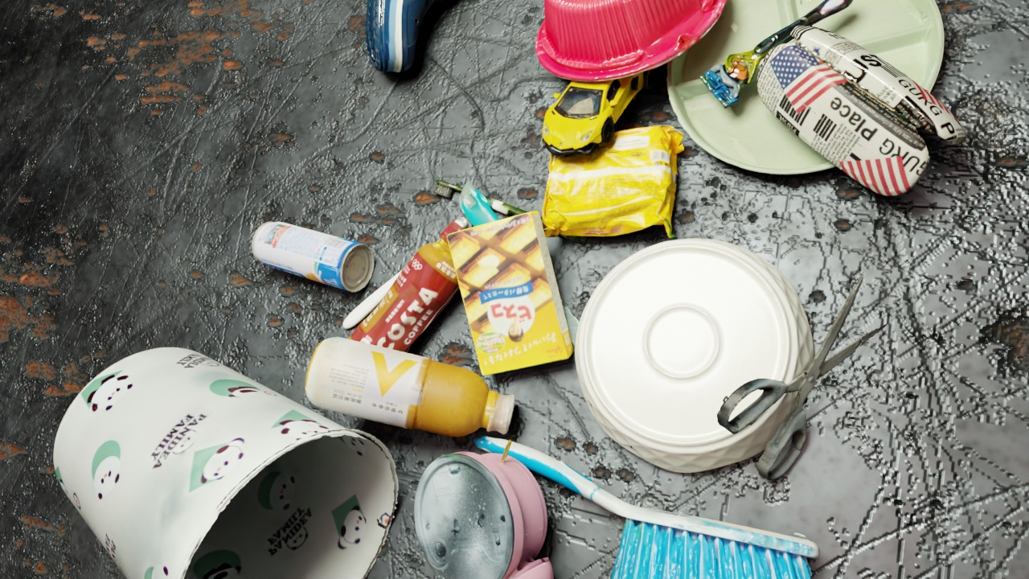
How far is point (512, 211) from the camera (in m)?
0.748
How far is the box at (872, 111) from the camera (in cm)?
60.4
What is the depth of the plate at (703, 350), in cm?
63.1
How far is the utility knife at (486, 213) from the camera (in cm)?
72.7
